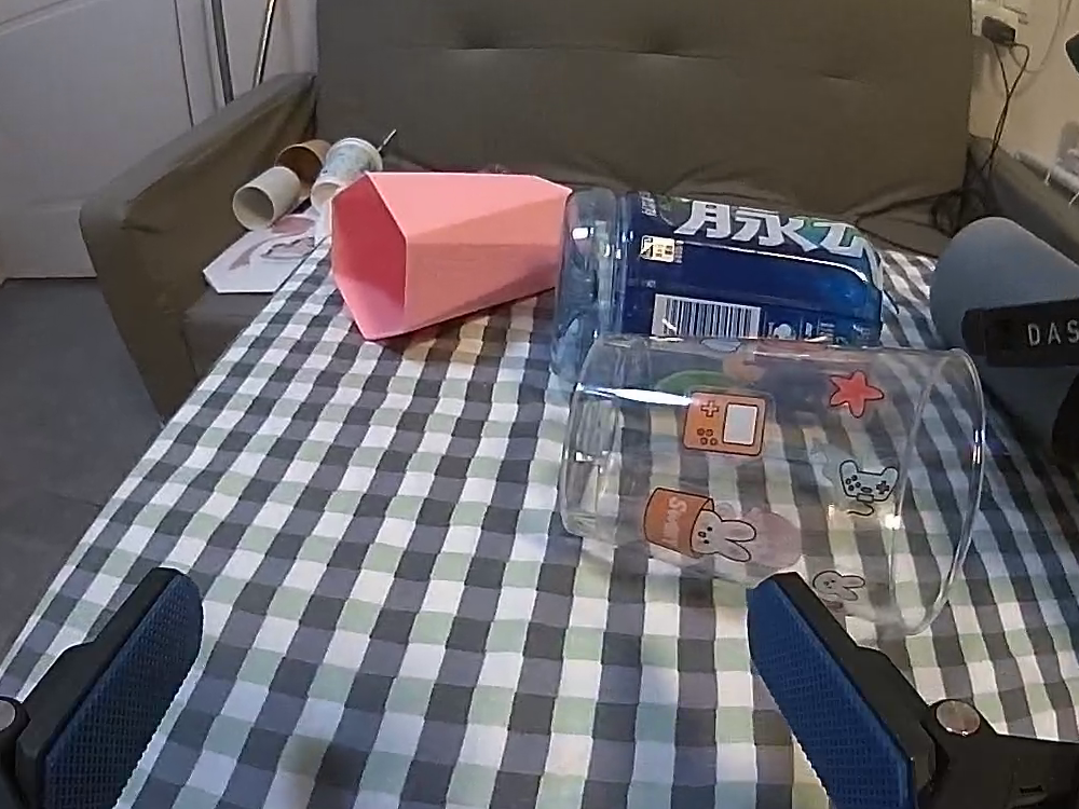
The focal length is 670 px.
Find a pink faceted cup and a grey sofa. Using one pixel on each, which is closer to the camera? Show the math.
Pink faceted cup: at (444, 263), depth ≈ 23.9 cm
Grey sofa: at (606, 68), depth ≈ 97.3 cm
Comparison: 23.9 < 97.3
Closer: pink faceted cup
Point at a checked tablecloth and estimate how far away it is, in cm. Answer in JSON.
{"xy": [390, 618], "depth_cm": 16.1}
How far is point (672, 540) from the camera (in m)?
0.15
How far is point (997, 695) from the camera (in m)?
0.12
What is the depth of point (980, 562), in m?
0.16
